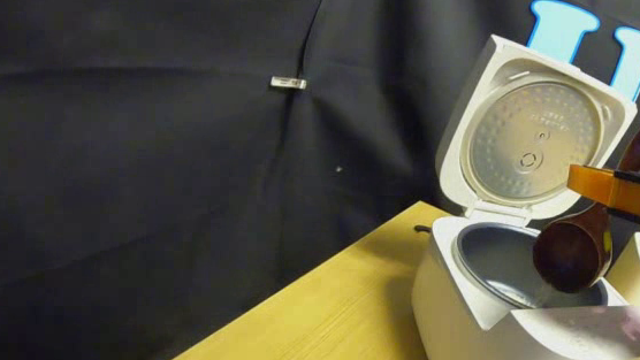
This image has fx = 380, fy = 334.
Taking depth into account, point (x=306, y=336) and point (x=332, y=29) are thirty-one inches apart.
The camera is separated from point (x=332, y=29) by thirty-four inches.
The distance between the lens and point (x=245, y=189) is thirty-six inches.
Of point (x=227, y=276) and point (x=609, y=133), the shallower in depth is point (x=609, y=133).
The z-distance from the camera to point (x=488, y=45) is fourteen inches.
